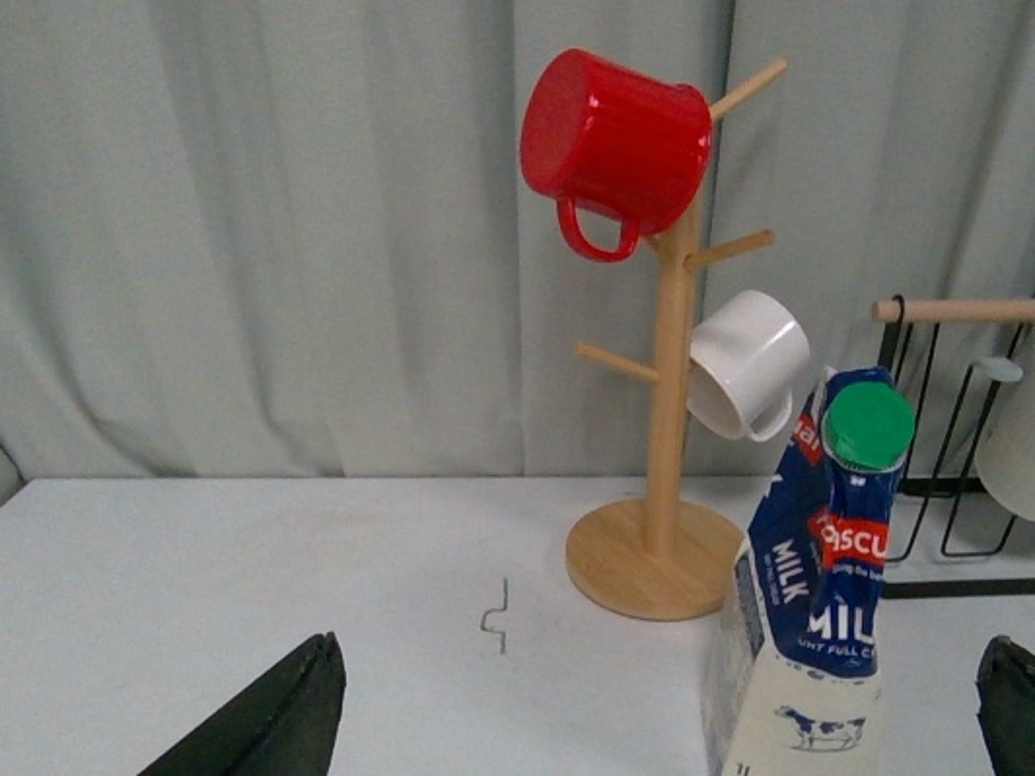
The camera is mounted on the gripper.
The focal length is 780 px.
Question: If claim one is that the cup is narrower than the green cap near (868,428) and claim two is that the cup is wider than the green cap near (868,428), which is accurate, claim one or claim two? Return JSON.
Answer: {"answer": "claim two"}

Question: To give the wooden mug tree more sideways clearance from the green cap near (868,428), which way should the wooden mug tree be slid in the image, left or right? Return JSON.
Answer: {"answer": "left"}

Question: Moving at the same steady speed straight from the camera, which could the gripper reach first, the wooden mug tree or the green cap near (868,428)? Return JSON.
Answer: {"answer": "the green cap"}

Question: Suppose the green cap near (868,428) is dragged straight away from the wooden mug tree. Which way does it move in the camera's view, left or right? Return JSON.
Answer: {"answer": "right"}

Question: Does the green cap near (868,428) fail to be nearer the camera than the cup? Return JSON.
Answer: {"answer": "no"}

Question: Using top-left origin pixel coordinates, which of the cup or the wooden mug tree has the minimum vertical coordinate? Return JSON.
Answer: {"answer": "the cup"}

